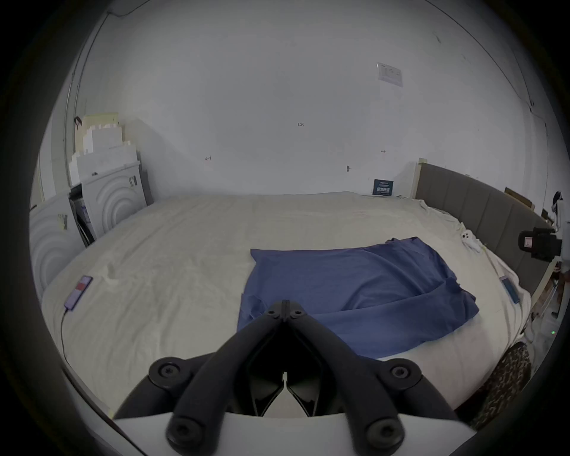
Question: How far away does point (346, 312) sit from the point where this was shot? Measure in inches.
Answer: It's about 12.2 inches away.

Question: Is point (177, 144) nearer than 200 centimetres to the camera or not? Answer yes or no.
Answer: Yes.

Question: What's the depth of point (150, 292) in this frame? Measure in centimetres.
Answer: It's about 32.2 centimetres away.

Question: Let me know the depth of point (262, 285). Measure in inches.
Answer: It's about 15.1 inches away.

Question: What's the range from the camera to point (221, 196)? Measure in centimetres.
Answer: Estimated at 104.0 centimetres.

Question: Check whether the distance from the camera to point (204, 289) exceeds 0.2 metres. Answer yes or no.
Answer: Yes.

